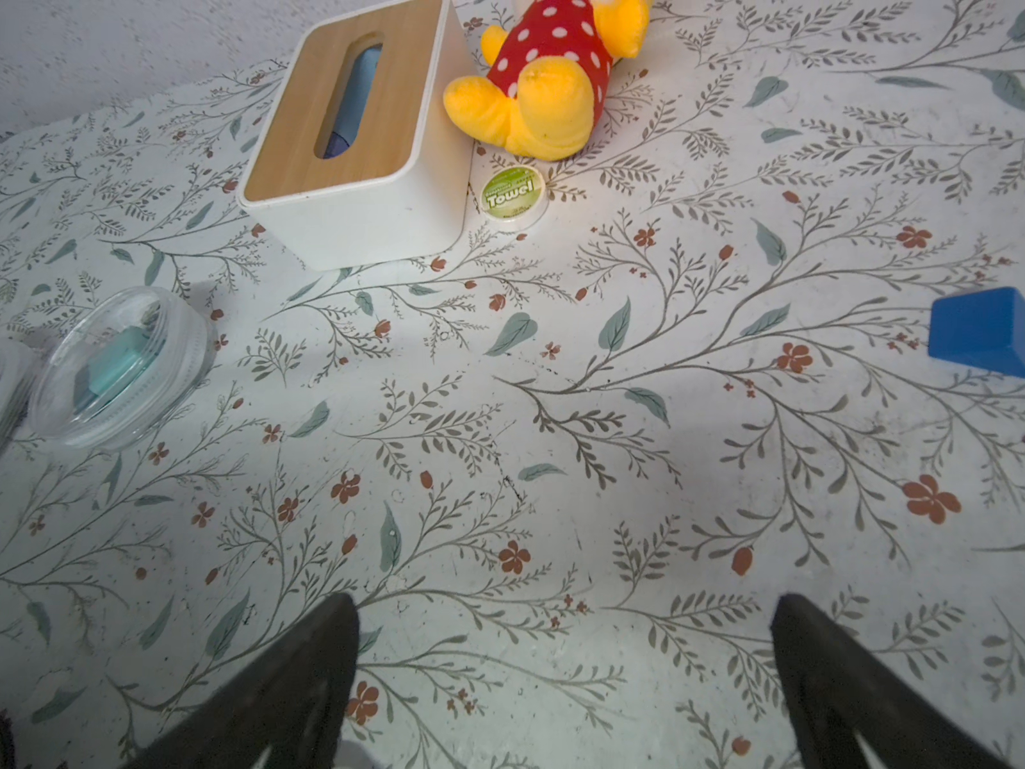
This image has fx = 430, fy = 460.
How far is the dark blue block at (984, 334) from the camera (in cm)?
18.0
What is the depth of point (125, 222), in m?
0.393
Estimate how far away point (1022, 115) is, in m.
0.241
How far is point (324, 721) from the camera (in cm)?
8.4
